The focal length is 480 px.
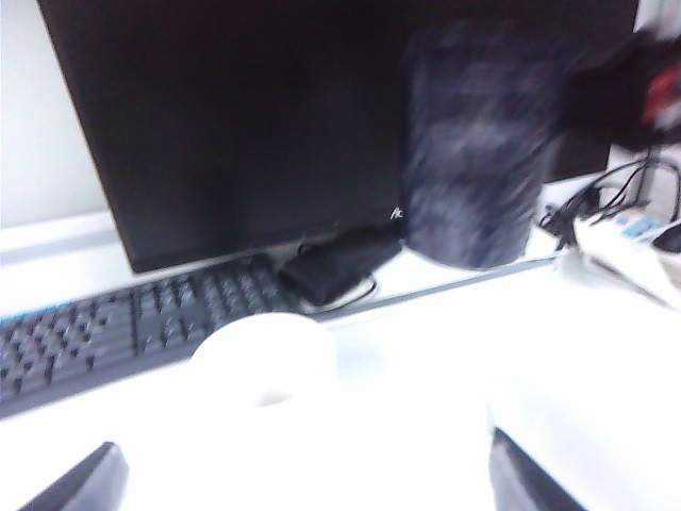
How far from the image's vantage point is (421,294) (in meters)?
0.53

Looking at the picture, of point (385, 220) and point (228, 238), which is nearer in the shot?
point (228, 238)

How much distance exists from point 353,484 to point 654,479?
211mm

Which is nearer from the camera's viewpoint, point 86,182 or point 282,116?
point 282,116

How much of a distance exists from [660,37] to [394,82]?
0.25 meters

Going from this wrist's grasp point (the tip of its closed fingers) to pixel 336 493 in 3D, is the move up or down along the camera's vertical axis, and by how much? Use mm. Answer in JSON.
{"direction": "down", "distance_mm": 128}

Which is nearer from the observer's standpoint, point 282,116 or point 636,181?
point 282,116

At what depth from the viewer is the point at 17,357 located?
44.4cm

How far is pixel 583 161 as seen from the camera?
0.57 metres

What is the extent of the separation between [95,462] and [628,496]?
1.180 ft

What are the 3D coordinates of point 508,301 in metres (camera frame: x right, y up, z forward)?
(0.170, -0.048, 0.520)

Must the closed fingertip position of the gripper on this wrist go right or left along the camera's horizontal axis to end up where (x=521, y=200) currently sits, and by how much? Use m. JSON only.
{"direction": "right", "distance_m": 0.088}

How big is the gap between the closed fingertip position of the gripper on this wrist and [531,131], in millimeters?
164

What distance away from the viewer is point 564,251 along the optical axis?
593 millimetres

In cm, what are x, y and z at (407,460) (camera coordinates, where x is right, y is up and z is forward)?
(4.3, -15.2, 36.1)

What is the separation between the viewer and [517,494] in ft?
0.26

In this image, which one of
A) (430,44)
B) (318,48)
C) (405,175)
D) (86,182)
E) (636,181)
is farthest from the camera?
(636,181)

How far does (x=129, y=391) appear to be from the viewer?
437 millimetres

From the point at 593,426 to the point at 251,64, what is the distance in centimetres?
39.6

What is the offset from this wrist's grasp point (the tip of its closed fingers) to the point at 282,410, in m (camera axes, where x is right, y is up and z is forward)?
(-0.026, -0.042, 0.157)

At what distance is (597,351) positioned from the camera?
0.45 meters

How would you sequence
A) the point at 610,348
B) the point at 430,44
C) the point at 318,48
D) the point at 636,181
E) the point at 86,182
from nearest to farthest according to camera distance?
the point at 430,44
the point at 318,48
the point at 610,348
the point at 86,182
the point at 636,181

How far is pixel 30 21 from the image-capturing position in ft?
1.36

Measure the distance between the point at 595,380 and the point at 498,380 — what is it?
0.268 feet

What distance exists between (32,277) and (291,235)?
0.28 metres

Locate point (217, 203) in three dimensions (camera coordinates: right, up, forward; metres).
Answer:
(-0.121, 0.048, 0.442)

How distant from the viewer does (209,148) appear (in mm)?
416
